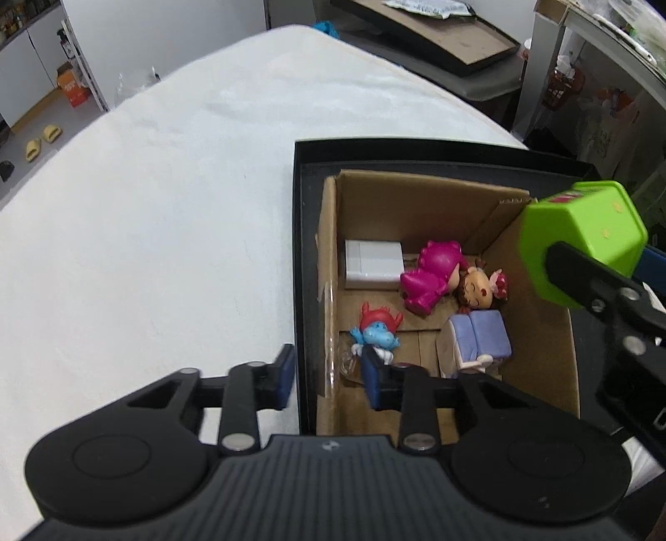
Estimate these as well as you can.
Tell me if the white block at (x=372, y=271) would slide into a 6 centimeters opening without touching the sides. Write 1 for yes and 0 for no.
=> 1
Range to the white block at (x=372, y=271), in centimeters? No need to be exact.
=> approximately 23 centimeters
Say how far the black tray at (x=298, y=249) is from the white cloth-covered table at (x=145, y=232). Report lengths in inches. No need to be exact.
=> approximately 7 inches
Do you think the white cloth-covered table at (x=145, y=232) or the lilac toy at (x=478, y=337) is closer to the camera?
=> the lilac toy
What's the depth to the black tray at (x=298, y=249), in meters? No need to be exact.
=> approximately 0.27 meters
